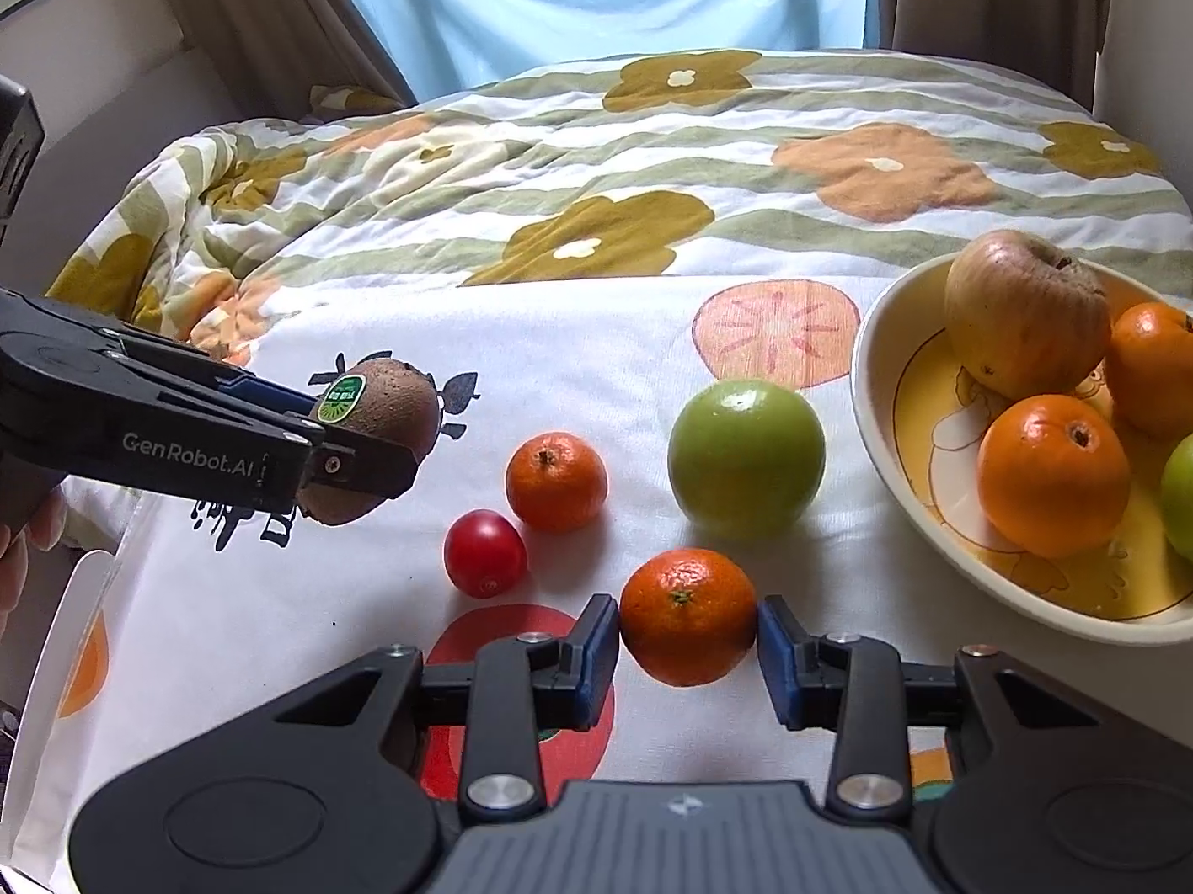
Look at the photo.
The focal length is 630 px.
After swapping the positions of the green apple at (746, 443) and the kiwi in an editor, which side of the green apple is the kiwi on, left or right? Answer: right
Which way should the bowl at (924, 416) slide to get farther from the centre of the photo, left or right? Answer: right
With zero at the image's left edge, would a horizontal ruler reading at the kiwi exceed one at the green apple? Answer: no
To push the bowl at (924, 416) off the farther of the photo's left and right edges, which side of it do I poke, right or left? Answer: right
